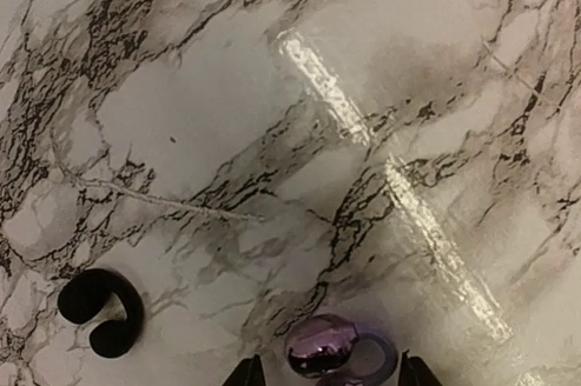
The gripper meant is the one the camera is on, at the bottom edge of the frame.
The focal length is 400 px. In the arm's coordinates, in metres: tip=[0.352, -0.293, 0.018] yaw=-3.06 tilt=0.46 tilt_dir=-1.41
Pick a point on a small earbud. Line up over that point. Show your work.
Small earbud: at (318, 347)
Where the gripper would land: (331, 377)
Gap right in the image: about -0.002 m
Gap up in the image: about 0.011 m
Image right, in the arm's axes = (cos(yaw), sin(yaw)) = (cos(-3.06), sin(-3.06)) = (-0.997, -0.082)
Image up, in the arm's axes = (-sin(yaw), cos(yaw)) = (0.082, -0.997)
Move = gap right * image right + gap up * image up = -0.002 * (-0.997, -0.082) + 0.011 * (0.082, -0.997) = (0.003, -0.011) m
New position = tip + move = (0.352, -0.293) + (0.003, -0.011) = (0.355, -0.304) m
Length of the move = sqrt(0.003^2 + (-0.011)^2) = 0.011 m
Lined up before the move (within 0.02 m)? 0.011 < 0.02, so yes
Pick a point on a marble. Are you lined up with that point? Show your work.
Marble: at (395, 104)
Where the gripper would land: (331, 377)
Gap right in the image: about 0.018 m
Gap up in the image: about 0.071 m
Image right, in the arm's axes = (cos(yaw), sin(yaw)) = (cos(-3.06), sin(-3.06)) = (-0.997, -0.082)
Image up, in the arm's axes = (-sin(yaw), cos(yaw)) = (0.082, -0.997)
Move = gap right * image right + gap up * image up = 0.018 * (-0.997, -0.082) + 0.071 * (0.082, -0.997) = (-0.012, -0.072) m
New position = tip + move = (0.352, -0.293) + (-0.012, -0.072) = (0.340, -0.365) m
Length of the move = sqrt((-0.012)^2 + (-0.072)^2) = 0.073 m
Lined up (within 0.02 m)? 0.073 >= 0.02, so no
